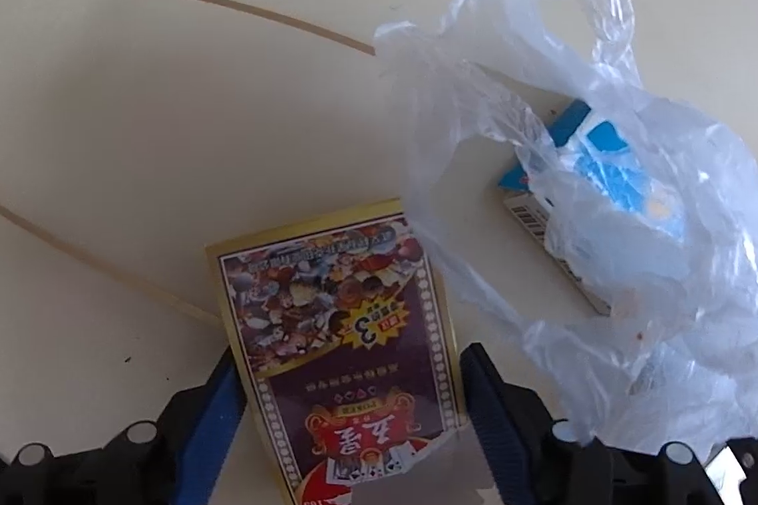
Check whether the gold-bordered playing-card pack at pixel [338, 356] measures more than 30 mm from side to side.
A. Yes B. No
A. Yes
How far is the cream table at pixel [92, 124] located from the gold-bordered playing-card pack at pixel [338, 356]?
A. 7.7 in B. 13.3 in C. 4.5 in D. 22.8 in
C. 4.5 in
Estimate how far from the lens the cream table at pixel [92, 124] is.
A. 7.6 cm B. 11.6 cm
B. 11.6 cm
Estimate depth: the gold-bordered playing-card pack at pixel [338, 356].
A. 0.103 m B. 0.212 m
A. 0.103 m
